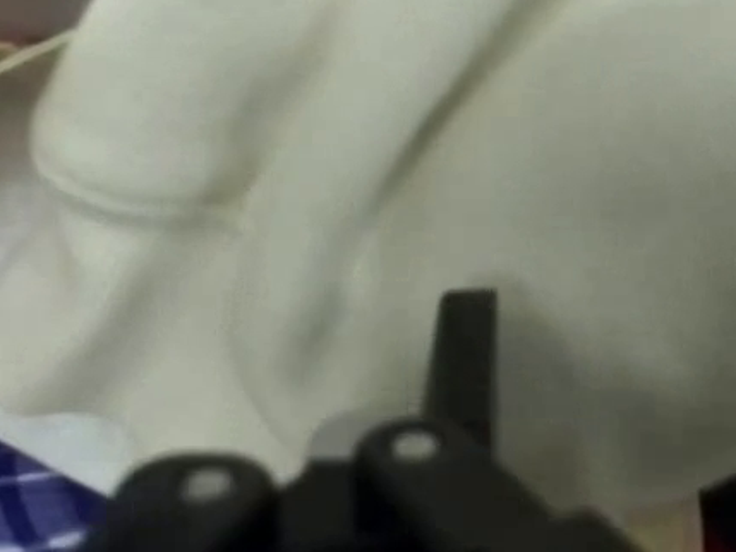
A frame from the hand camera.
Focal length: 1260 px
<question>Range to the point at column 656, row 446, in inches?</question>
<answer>6.7in</answer>
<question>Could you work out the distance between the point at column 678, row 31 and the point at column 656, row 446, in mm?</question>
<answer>56mm</answer>
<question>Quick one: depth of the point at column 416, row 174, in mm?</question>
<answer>170mm</answer>
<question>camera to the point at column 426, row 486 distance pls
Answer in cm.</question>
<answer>11.4cm</answer>
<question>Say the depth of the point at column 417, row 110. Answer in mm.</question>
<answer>164mm</answer>
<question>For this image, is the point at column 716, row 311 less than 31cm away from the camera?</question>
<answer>yes</answer>
